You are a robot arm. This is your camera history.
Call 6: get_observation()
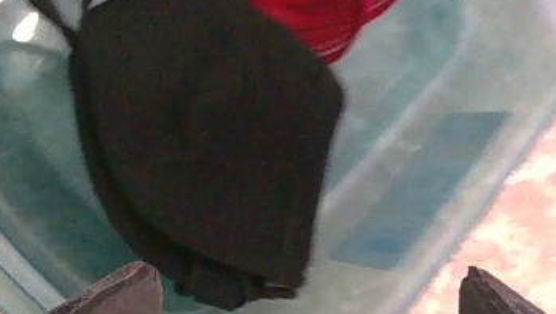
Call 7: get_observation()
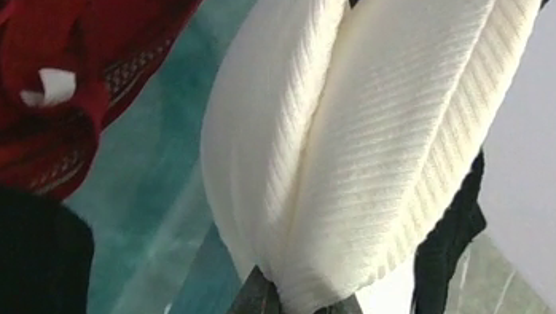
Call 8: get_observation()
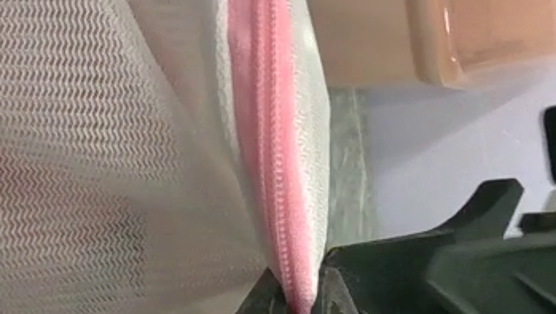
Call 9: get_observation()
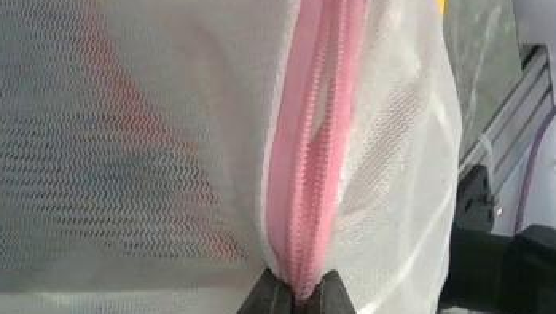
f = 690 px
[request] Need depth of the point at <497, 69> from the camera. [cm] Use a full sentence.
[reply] The distance from the camera to the point at <497, 69> is 61.9cm.
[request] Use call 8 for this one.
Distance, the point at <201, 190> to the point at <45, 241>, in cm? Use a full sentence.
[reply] Taking depth into account, the point at <201, 190> and the point at <45, 241> are 3.9cm apart.
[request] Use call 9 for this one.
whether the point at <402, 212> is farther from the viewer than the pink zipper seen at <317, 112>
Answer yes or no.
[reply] Yes.
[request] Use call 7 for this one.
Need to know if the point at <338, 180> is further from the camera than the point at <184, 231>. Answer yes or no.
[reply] No.
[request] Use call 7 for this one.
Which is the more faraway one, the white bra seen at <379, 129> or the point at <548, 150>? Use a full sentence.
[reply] Of the pair the white bra seen at <379, 129> and the point at <548, 150>, the one farther out is the point at <548, 150>.
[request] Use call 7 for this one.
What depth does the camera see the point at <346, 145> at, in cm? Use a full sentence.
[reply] The depth of the point at <346, 145> is 11.4cm.
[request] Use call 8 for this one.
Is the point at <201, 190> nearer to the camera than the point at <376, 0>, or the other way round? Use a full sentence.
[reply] Of the point at <376, 0> and the point at <201, 190>, the camera is closer to the point at <201, 190>.
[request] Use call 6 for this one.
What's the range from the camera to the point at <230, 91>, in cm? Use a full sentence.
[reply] The point at <230, 91> sits 30.7cm from the camera.
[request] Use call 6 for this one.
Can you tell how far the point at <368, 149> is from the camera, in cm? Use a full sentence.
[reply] The image puts the point at <368, 149> at a depth of 41.2cm.
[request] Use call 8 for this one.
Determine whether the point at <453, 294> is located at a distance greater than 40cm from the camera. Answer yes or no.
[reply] No.
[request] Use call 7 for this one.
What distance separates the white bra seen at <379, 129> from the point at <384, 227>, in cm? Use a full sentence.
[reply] The Euclidean distance from the white bra seen at <379, 129> to the point at <384, 227> measures 1.6cm.
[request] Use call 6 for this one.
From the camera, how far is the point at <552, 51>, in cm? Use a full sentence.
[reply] The estimated depth of the point at <552, 51> from the camera is 50.2cm.
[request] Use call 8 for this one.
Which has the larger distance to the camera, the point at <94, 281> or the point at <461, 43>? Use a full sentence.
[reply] Of the point at <94, 281> and the point at <461, 43>, the camera is farther from the point at <461, 43>.
